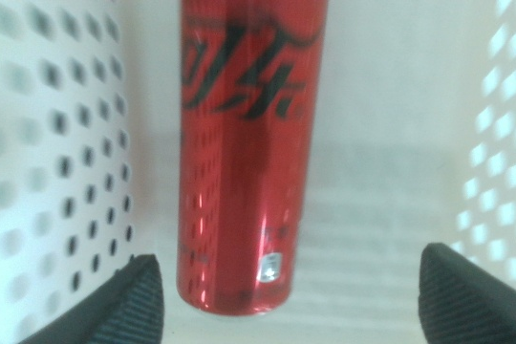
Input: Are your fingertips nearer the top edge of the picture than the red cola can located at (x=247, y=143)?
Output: No.
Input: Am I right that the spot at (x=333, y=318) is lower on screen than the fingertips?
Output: Yes.
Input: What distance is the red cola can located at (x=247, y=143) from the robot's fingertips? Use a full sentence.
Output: From the end effector fingertips to the red cola can located at (x=247, y=143) it is 61 millimetres.
